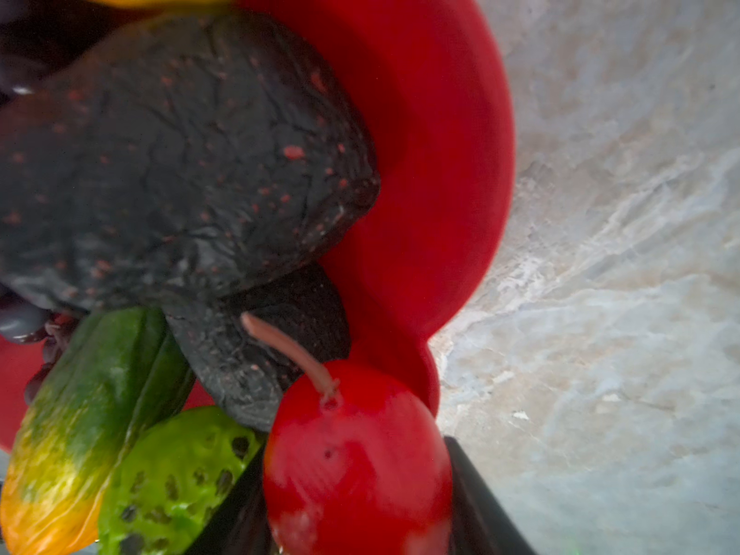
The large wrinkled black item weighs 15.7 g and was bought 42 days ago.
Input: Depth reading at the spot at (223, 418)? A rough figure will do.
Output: 4 inches.
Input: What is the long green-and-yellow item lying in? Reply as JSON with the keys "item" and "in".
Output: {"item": "long green-and-yellow item", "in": "red bowl"}
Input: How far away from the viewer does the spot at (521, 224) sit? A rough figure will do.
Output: 5 inches.
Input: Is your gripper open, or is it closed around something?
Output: It is closed around a shiny red fruit.
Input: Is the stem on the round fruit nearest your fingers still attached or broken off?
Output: The stem is still attached.
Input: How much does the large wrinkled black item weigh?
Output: 15.7 g
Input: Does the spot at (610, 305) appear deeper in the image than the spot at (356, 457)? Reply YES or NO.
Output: YES.
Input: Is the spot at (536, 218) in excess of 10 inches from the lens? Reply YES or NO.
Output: NO.
